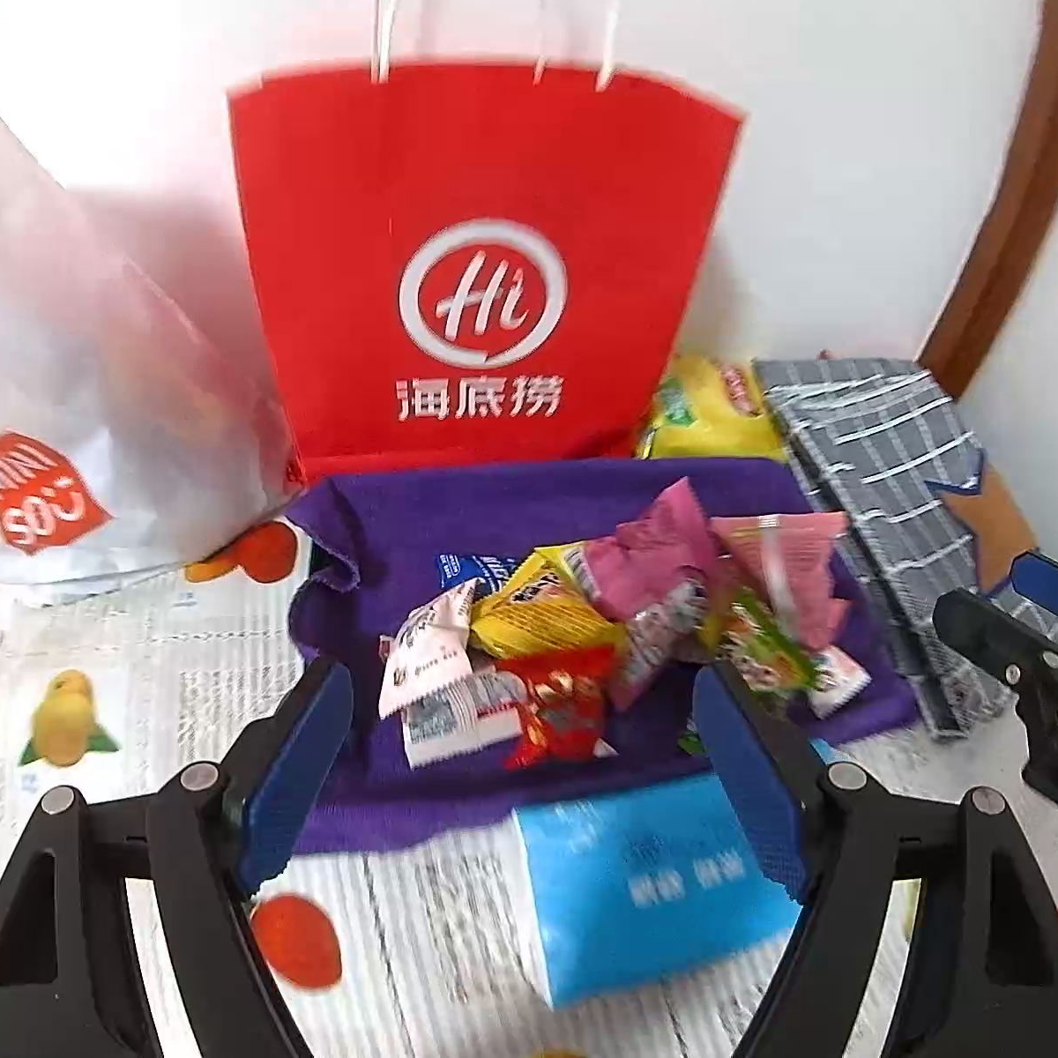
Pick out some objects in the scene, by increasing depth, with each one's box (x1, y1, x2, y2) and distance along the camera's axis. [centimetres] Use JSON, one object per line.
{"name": "blue snack packet", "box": [514, 774, 800, 1008], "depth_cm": 17.2}
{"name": "red snack packet", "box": [498, 645, 617, 770], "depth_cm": 23.5}
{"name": "white snack packet", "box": [378, 579, 477, 719], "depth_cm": 24.5}
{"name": "green snack packet", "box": [722, 586, 819, 699], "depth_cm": 25.1}
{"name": "white snack packet", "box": [402, 658, 525, 768], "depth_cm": 25.3}
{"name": "yellow snack packet", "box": [470, 551, 624, 659], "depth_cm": 25.9}
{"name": "pink snack packet", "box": [710, 512, 849, 652], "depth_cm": 26.6}
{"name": "white snack packet", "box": [807, 646, 870, 719], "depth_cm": 26.7}
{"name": "pink snack packet", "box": [608, 578, 708, 712], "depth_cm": 26.8}
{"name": "pink snack packet", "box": [563, 478, 719, 622], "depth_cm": 27.6}
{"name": "blue snack packet", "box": [437, 554, 519, 599], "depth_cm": 30.4}
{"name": "purple cloth", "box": [287, 458, 917, 853], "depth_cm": 33.4}
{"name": "yellow snack packet", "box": [636, 355, 787, 462], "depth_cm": 39.1}
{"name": "gray striped cloth", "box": [755, 359, 1058, 739], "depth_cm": 40.8}

